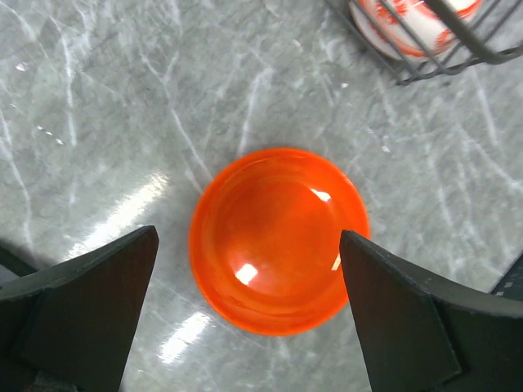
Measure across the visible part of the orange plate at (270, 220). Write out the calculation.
True size ≈ 14.9 cm
Edge pixels: (246, 329), (305, 151)
Apparent size = √((305 - 246)² + (329 - 151)²) = 188 px
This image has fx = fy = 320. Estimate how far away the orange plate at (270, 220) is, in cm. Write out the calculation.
Distance = focal length × true size / apparent size = 320 × 14.9 / 188 = 25.4 cm
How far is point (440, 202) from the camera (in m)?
0.310
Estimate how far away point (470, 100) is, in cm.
31.7
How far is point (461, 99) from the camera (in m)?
0.314
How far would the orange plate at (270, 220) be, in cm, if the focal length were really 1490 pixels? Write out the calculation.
Distance = focal length × true size / apparent size = 1490 × 14.9 / 188 = 118.1 cm
